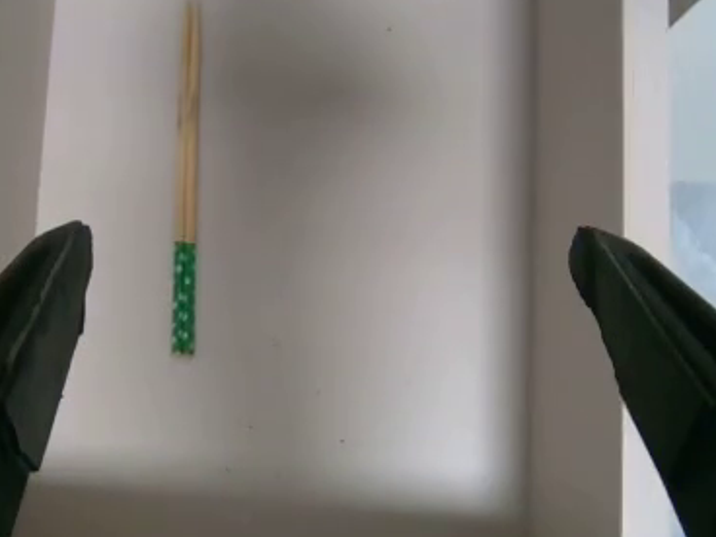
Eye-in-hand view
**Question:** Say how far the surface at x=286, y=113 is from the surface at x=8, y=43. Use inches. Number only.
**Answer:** 6.8

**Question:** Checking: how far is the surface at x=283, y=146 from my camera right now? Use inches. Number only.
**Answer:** 16.1

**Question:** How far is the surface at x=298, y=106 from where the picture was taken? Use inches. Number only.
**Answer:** 16.1

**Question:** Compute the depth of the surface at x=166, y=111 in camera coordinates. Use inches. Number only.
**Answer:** 16.0

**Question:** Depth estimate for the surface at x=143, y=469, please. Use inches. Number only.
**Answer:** 15.3

